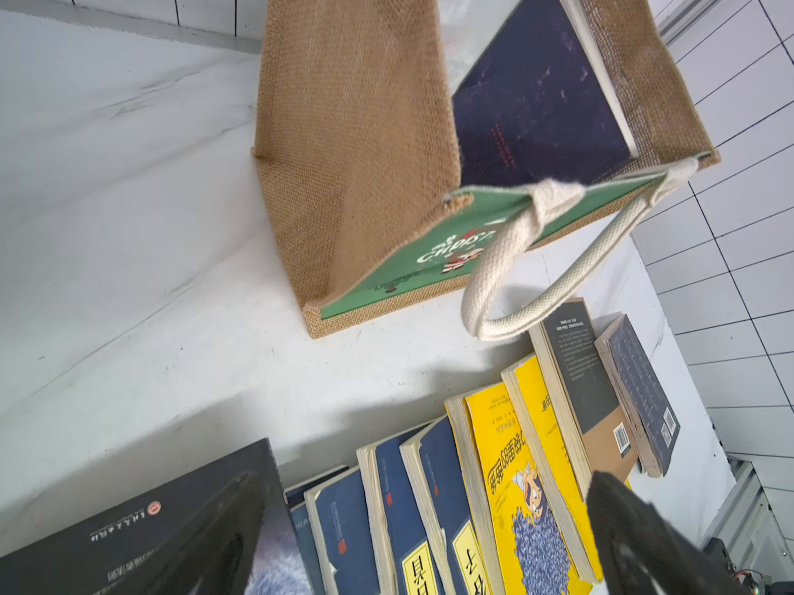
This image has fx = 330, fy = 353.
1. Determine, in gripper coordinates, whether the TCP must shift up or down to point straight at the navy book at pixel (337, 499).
down
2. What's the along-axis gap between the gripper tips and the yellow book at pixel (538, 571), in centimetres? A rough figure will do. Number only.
10
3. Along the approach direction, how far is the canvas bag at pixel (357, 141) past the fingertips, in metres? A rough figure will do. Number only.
0.13
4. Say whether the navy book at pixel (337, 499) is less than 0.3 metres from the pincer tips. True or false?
true
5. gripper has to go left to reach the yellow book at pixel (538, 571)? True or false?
false
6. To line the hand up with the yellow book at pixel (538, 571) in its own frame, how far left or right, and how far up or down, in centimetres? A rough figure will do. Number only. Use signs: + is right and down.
11, 26
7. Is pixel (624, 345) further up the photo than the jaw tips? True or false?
true
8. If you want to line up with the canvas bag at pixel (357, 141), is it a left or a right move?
left
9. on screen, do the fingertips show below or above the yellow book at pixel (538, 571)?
above
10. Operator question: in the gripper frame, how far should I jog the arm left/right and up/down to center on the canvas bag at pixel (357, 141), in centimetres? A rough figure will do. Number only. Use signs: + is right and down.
-3, -8
